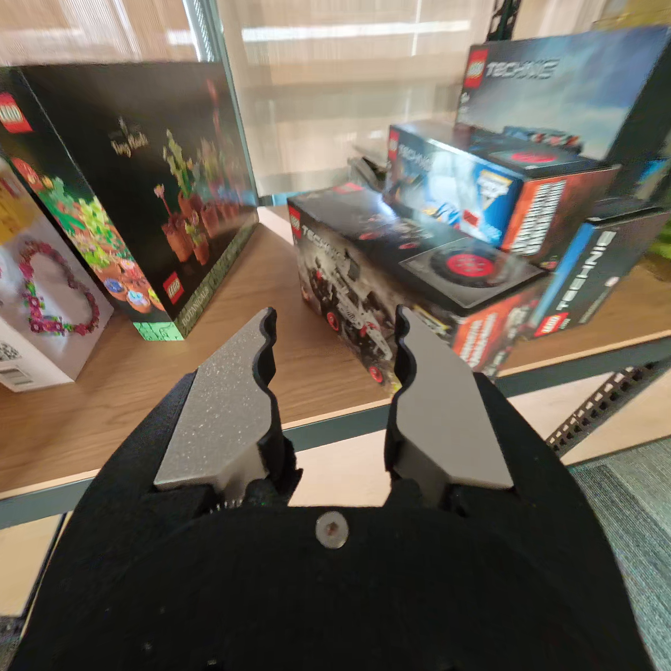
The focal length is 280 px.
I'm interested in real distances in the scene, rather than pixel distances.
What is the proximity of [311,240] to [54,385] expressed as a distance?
336 millimetres

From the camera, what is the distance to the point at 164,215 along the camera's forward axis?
323 millimetres

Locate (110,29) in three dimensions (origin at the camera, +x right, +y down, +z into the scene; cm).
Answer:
(-37.8, -51.6, 47.5)

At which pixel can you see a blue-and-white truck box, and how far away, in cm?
[472,196], 24.3 cm

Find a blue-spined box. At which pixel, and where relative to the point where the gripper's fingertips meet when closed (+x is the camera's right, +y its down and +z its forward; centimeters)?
(595, 268), offset (25.6, -5.1, 12.5)

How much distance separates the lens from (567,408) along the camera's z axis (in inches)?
22.30

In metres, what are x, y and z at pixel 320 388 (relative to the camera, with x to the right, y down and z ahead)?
(-0.016, 0.057, 0.305)

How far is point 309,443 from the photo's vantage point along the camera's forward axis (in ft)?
1.014

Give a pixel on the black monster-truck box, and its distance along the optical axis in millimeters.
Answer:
[363, 290], 248 millimeters

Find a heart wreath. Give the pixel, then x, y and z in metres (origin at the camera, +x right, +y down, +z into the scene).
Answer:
(43, 297), at (-0.315, -0.041, 0.304)

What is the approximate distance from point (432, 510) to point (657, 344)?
485 mm

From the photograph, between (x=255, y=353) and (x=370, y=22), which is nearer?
(x=255, y=353)

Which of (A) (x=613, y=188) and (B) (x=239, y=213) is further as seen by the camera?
(B) (x=239, y=213)

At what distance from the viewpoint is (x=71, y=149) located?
22.1 centimetres

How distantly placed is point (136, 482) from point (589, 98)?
482 millimetres

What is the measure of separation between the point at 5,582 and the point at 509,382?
3.614ft

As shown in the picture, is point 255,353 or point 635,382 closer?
point 255,353

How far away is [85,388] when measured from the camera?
1.051 feet

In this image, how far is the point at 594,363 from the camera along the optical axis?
34.5cm

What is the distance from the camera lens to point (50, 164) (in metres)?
0.227

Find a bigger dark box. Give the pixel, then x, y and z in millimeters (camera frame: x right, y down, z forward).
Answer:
(566, 83), at (258, -281, 314)

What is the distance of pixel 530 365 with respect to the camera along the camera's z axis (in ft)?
1.035
